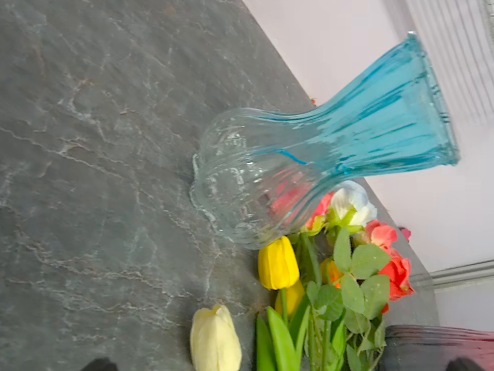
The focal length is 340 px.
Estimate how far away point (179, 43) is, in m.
0.334
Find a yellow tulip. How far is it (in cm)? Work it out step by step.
Position in the image: (216, 346)
Opposite edges: (190, 349), (238, 339)
Size in pixels = √((238 - 190)² + (349 - 339)²) = 49 px
True size ≈ 3.2 cm
Depth = focal length × true size / size in pixels = 340 × 3.2 / 49 = 22.2 cm
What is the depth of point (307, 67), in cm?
57.4
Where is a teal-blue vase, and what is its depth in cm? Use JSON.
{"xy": [269, 158], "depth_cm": 24.4}
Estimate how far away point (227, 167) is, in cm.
24.6
